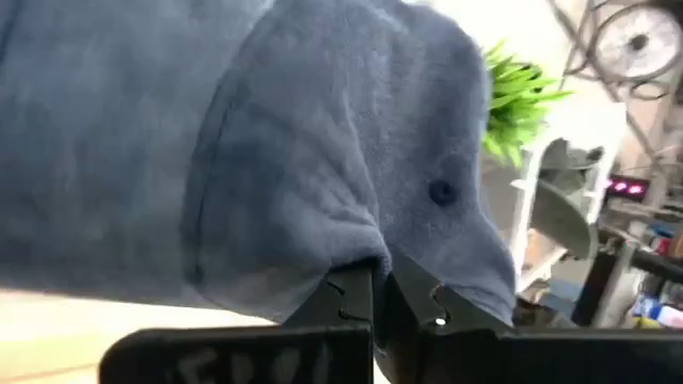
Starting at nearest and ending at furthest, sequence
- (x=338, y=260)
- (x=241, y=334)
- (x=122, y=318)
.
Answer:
(x=241, y=334), (x=338, y=260), (x=122, y=318)

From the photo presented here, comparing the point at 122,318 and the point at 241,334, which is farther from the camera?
the point at 122,318

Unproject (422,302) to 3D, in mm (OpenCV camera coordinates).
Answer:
(15, 21, 67)

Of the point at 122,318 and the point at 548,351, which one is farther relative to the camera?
the point at 122,318

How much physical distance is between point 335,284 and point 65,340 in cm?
27.9

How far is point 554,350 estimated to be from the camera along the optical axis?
0.119 ft

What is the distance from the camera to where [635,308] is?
90.4 centimetres

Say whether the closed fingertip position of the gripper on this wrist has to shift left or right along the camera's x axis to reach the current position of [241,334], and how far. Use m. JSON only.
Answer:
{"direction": "left", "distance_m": 0.021}

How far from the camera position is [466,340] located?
4.5 centimetres

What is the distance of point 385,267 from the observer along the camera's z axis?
85 mm

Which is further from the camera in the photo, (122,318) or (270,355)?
(122,318)

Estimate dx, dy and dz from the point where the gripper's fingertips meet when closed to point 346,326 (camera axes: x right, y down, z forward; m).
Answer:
(-0.010, -0.005, -0.073)

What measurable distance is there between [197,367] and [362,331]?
1.8 centimetres

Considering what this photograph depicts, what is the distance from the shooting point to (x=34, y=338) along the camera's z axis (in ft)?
0.774

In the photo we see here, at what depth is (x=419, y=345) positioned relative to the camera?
0.202 ft

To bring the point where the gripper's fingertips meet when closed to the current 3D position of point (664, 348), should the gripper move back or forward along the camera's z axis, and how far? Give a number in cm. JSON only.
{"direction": "back", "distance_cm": 7.3}

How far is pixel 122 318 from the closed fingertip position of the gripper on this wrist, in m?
0.256

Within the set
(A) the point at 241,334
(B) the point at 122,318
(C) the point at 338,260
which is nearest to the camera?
(A) the point at 241,334

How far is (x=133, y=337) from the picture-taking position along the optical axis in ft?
0.116

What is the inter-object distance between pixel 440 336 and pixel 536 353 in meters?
0.019

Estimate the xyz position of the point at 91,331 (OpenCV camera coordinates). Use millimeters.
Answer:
(-191, 103, 257)

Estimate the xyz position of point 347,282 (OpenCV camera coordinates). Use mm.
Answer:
(1, 19, 75)

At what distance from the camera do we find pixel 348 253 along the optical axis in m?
0.087

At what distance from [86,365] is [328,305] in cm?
29.7

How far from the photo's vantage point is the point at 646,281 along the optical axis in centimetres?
89.1

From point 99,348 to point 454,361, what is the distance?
1.024ft

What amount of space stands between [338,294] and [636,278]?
45.16 inches
